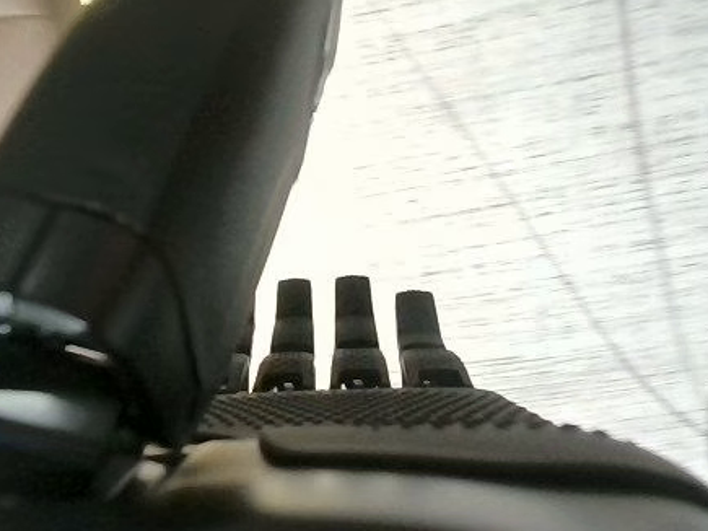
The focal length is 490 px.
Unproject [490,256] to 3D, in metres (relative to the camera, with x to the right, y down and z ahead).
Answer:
(0.161, -0.011, 0.619)

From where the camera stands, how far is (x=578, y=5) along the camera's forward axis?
551mm

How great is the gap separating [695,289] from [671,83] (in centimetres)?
23.4

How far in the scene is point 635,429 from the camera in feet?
2.223

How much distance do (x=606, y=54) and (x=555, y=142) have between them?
9.8 centimetres

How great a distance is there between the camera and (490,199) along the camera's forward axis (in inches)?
23.67

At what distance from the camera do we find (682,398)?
666mm

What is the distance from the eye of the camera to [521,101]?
575 millimetres

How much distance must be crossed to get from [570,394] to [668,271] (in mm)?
184

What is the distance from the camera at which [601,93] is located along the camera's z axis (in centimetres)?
57.4

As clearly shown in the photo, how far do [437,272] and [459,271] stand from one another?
2.7 cm

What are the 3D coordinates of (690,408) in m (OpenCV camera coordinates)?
(0.410, 0.176, 0.669)

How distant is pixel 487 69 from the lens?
22.24 inches

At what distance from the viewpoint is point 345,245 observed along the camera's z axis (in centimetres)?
61.7

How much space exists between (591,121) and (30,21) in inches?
22.04

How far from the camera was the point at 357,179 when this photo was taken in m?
0.595

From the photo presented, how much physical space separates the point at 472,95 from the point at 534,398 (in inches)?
15.08

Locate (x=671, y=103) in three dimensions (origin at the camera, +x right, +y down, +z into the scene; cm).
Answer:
(33.4, -17.3, 57.8)
